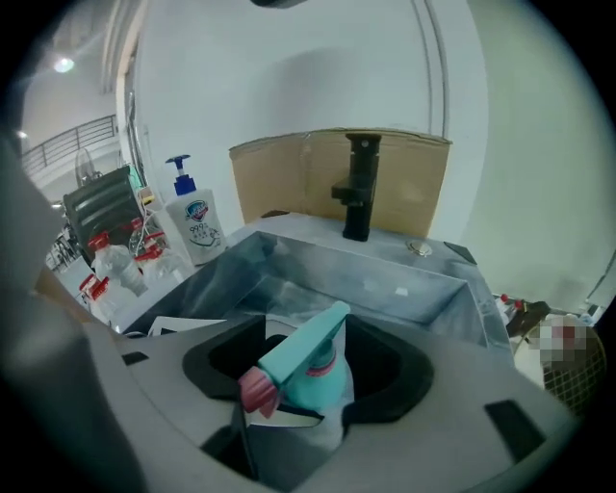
Out of the black tap at pixel [358, 188] and the point at [308, 141], closest to the camera is the black tap at pixel [358, 188].
The depth of the steel sink at pixel [405, 273] is 207 mm.
The straight-line distance between the steel sink at pixel [405, 273] and the black tap at pixel [358, 188] is 169 mm.
